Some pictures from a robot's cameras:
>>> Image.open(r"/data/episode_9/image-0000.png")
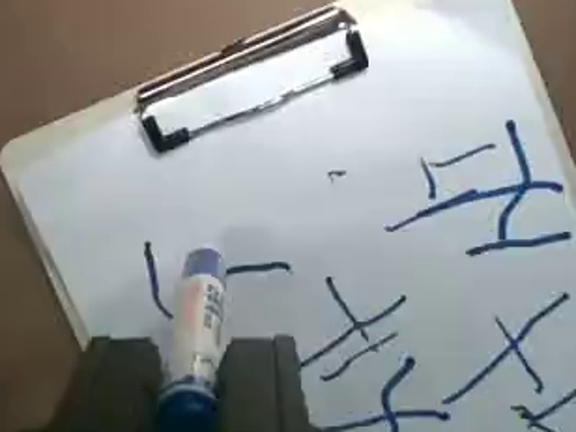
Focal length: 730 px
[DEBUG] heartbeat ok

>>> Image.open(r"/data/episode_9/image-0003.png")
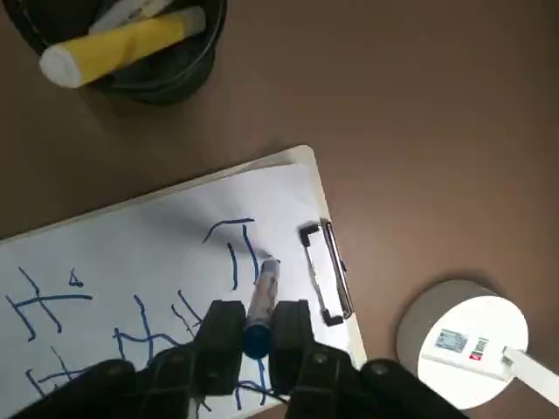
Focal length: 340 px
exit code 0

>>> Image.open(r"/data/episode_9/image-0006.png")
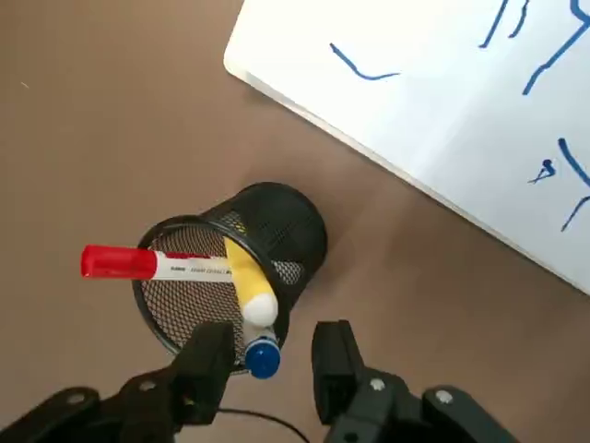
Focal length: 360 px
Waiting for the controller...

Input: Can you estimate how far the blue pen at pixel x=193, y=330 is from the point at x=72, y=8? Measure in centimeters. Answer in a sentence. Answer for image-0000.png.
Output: The point at x=72, y=8 and the blue pen at pixel x=193, y=330 are 18 cm apart.
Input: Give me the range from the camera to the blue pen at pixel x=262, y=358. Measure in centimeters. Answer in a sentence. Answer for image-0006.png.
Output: From the lens, the blue pen at pixel x=262, y=358 is about 15 cm away.
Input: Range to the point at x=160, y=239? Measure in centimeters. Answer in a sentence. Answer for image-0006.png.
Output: The camera is separated from the point at x=160, y=239 by 18 cm.
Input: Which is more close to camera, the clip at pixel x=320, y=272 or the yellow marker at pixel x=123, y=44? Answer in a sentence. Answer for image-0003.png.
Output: Of the clip at pixel x=320, y=272 and the yellow marker at pixel x=123, y=44, the shallower in depth is the yellow marker.
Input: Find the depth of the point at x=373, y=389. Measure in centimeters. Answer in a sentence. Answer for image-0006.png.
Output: The estimated depth of the point at x=373, y=389 from the camera is 10 cm.
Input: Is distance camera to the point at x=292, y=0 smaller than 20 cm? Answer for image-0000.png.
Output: No
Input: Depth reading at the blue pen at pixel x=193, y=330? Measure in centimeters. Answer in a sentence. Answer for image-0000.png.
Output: Relative to the camera, the blue pen at pixel x=193, y=330 sits at a depth of 16 cm.
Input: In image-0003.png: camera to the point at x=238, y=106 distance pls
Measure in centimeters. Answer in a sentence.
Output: The depth of the point at x=238, y=106 is 25 cm.
